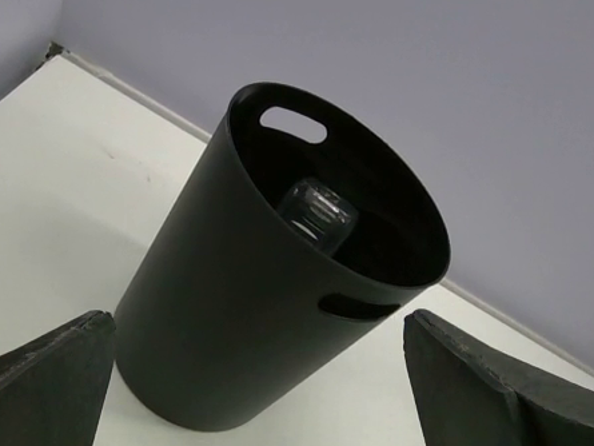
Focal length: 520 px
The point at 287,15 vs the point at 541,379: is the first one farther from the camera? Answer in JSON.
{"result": true}

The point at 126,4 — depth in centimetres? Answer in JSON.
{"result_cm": 70.8}

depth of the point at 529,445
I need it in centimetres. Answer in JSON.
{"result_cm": 7.4}

